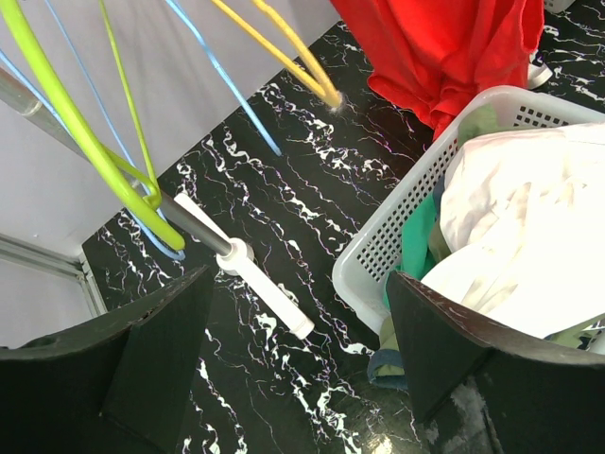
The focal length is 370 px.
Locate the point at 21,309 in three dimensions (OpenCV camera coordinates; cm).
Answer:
(-46.4, 13.0, 59.8)

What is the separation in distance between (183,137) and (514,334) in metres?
0.756

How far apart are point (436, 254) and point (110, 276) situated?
604 mm

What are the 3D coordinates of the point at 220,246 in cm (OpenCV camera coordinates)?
(-12.7, 2.4, 56.5)

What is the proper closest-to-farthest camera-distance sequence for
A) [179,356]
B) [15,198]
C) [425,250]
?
[179,356], [425,250], [15,198]

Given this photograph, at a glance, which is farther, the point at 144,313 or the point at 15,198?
the point at 15,198

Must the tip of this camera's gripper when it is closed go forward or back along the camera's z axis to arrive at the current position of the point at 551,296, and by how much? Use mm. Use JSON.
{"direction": "forward", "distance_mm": 132}

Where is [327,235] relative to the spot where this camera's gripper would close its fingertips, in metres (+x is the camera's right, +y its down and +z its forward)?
(0.040, -0.010, 0.440)

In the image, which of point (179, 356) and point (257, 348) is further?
point (257, 348)

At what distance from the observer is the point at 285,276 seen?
0.587 meters

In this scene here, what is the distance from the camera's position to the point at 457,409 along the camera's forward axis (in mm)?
78

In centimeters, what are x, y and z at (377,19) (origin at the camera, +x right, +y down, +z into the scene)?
(10.2, -29.2, 50.5)

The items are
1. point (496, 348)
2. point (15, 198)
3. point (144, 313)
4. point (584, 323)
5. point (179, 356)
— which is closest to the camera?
point (496, 348)

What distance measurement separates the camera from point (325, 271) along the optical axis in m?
0.567

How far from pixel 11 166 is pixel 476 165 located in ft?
2.254

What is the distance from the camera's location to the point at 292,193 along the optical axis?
64.4 centimetres

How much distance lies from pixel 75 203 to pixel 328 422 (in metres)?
0.604

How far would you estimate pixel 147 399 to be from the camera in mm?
91

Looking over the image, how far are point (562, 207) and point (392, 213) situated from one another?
0.656 ft

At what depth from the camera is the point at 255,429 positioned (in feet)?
1.673

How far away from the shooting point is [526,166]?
0.350 meters

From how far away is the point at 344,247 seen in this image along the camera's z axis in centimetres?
57.2

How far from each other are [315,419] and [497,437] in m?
0.476

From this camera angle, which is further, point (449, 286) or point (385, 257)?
point (385, 257)

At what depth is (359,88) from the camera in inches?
26.95

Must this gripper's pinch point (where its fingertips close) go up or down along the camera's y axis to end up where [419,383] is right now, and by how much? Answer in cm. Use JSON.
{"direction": "down", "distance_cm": 2.4}

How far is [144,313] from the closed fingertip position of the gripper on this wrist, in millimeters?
69
